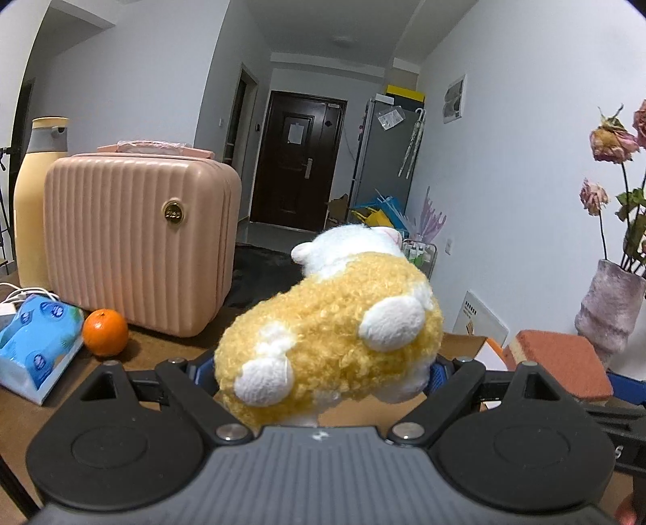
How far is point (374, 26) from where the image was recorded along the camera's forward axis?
2.400 meters

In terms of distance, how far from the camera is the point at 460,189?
1664 millimetres

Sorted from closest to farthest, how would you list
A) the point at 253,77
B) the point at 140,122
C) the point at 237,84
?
the point at 140,122 < the point at 237,84 < the point at 253,77

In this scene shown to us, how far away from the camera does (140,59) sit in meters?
1.953

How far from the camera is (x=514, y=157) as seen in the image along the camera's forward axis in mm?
1088

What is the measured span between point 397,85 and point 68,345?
12.613ft

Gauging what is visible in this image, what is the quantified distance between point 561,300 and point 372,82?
14.227ft

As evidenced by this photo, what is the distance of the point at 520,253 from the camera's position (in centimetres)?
101.2

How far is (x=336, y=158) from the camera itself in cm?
440.4

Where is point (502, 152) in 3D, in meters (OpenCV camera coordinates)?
(0.873, -0.563, 1.188)

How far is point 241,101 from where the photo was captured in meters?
3.372

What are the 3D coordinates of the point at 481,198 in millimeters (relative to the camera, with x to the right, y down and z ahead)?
(832, -372, 1391)

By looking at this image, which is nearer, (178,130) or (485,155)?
(485,155)

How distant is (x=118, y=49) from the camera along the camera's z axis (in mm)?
1884

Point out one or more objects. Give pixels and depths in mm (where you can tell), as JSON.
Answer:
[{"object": "pink ribbed case", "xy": [137, 242], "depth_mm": 320}, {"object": "cream bottle", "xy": [36, 202]}, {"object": "sponge", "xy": [561, 360], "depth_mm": 165}, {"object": "blue tissue pack", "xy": [36, 343]}]

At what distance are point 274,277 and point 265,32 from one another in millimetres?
3585

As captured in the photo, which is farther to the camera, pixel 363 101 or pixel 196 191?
pixel 363 101

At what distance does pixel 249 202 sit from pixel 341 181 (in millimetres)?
1476
